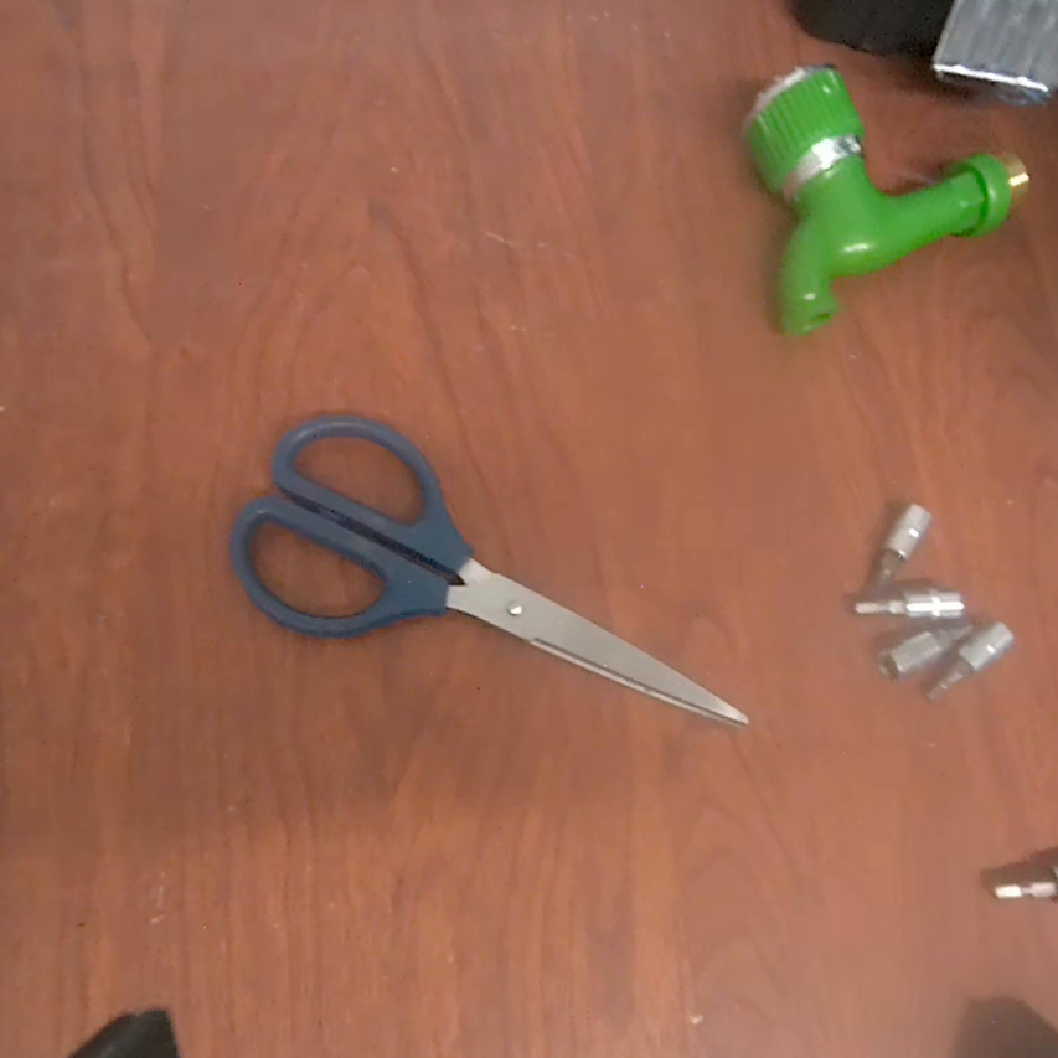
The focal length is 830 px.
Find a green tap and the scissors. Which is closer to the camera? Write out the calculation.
Green tap: pixel (861, 231), depth ≈ 29.3 cm
Scissors: pixel (423, 561), depth ≈ 26.3 cm
Compare the depths: 26.3 < 29.3
Closer to the camera: scissors
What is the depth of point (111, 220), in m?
0.29
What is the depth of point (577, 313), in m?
0.30
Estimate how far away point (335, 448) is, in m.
0.28
